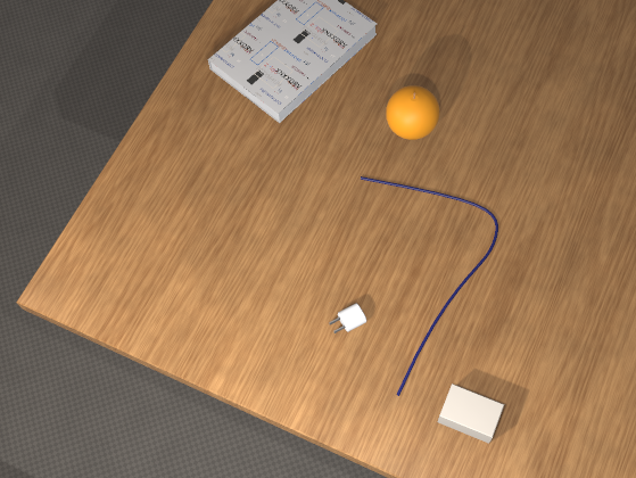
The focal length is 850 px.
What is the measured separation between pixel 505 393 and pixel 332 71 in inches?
20.61

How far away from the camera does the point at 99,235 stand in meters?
1.149

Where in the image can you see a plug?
[350,318]

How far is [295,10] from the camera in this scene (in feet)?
4.176

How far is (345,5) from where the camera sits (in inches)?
50.11

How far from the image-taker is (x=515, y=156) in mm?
1172

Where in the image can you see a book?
(292, 48)

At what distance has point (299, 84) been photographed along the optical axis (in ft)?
3.981

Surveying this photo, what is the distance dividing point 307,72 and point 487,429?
56.0 centimetres

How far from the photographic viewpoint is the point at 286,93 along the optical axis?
3.962 ft

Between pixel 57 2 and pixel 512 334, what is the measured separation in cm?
182.1

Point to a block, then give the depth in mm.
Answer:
(470,413), 986 mm

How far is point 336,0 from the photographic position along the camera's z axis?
1.278m

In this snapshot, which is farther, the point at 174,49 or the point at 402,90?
the point at 174,49

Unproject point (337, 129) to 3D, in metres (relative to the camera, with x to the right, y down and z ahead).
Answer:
(0.027, -0.154, 1.206)

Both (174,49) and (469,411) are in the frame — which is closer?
(469,411)

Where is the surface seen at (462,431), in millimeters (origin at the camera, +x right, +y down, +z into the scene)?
(172, 229, 1004)

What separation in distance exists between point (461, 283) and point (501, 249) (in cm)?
7.4

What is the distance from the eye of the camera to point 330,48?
1.239 meters

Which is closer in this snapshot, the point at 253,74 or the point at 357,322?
the point at 357,322
